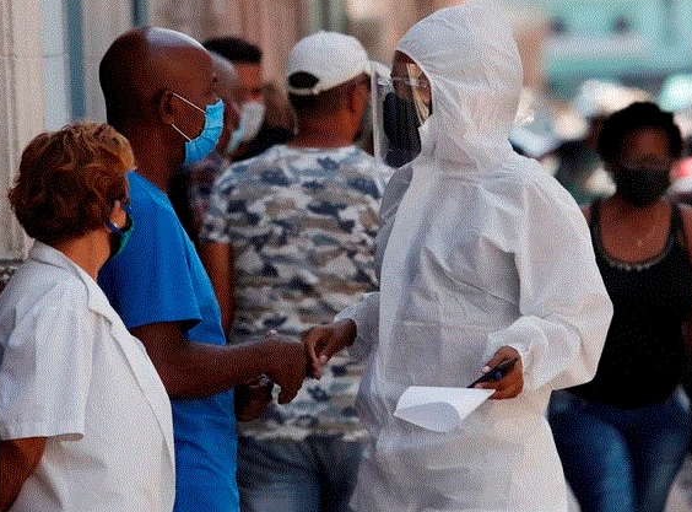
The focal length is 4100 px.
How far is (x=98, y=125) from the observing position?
301 inches

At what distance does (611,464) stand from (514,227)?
4459 millimetres

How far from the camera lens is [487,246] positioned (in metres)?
8.27

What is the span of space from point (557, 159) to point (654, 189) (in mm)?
23838

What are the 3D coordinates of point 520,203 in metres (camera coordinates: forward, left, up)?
(8.27, -0.35, 0.11)

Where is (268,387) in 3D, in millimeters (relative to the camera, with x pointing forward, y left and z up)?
(8787, 167, -282)

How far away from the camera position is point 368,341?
361 inches

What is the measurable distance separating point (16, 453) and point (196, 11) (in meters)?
14.1

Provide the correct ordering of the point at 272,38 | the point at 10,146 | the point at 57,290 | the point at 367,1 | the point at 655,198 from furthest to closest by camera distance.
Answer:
the point at 367,1 → the point at 272,38 → the point at 655,198 → the point at 10,146 → the point at 57,290

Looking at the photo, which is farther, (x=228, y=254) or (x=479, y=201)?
(x=228, y=254)

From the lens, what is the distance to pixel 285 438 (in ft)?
36.4

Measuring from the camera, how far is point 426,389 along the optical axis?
7.92 meters

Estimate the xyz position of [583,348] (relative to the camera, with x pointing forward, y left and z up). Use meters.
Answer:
(8.26, -0.48, -0.19)

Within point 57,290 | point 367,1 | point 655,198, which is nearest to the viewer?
point 57,290

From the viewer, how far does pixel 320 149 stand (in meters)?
11.3

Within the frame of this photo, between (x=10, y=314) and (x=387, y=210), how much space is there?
1600mm

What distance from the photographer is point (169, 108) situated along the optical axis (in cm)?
850

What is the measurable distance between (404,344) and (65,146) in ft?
4.12

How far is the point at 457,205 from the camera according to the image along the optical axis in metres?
8.49

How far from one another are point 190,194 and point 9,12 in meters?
3.95

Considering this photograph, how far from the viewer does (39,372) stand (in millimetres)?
7237

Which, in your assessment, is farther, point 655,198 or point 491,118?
point 655,198
